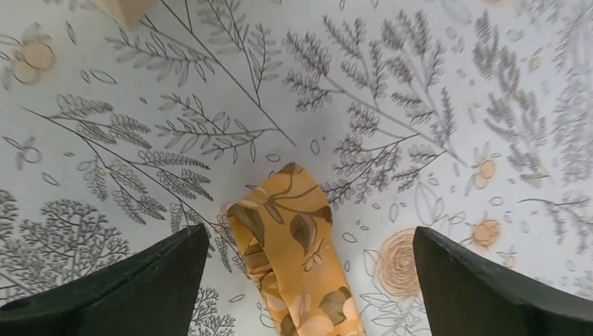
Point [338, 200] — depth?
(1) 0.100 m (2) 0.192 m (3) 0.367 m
(2)
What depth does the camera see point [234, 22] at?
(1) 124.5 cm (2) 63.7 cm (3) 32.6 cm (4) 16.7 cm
(4)
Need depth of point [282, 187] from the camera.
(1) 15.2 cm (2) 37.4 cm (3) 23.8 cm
(1)
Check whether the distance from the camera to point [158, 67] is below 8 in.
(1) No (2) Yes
(2)
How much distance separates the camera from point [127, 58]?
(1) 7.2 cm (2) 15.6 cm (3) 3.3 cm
(2)
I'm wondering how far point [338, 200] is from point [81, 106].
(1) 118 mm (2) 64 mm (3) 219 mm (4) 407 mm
(1)
